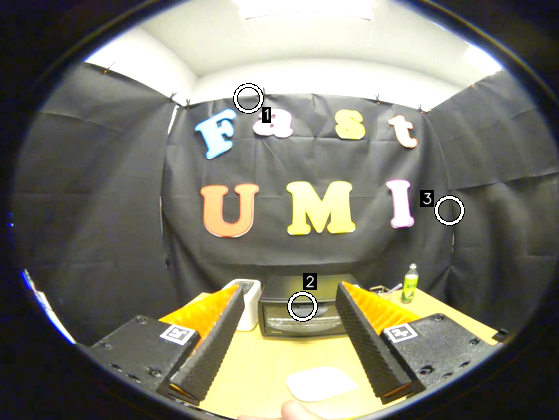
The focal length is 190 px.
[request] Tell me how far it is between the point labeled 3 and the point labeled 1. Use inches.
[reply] Around 63.1 inches
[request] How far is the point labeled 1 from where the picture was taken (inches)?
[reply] Around 40.8 inches
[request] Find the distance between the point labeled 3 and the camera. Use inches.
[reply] Around 33.4 inches
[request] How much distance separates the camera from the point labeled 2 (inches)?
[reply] Around 17.8 inches
